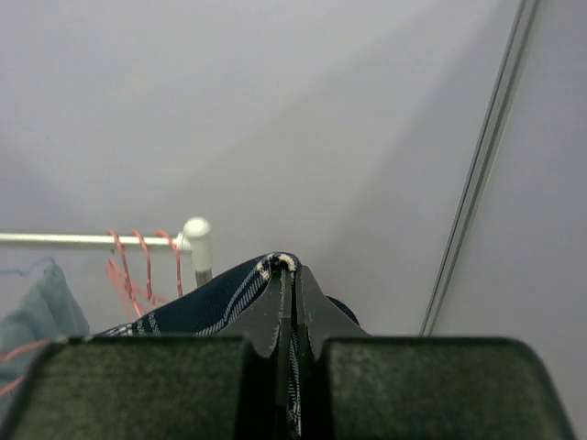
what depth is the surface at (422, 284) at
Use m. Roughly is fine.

0.91m

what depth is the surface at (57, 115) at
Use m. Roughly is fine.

0.66m

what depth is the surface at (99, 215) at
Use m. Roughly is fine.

0.77m

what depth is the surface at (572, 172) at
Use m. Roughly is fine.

0.54m

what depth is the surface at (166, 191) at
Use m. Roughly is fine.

0.75m

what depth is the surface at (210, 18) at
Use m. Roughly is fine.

0.60m

